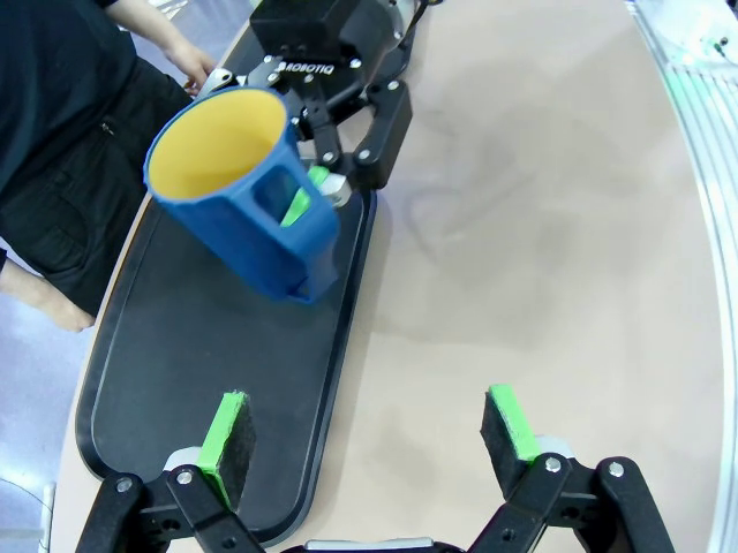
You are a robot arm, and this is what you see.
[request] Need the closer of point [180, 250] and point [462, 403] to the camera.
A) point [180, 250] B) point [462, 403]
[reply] B) point [462, 403]
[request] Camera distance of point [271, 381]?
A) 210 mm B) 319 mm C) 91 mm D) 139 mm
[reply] B) 319 mm
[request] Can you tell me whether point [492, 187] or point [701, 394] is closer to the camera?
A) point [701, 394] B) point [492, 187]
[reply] A) point [701, 394]
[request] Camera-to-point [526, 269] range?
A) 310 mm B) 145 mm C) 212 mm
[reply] A) 310 mm
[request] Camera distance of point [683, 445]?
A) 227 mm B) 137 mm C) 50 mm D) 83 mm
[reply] A) 227 mm
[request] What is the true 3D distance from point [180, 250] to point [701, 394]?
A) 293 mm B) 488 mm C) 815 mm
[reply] B) 488 mm
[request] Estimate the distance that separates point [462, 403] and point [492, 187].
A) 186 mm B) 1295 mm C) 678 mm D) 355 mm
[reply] A) 186 mm
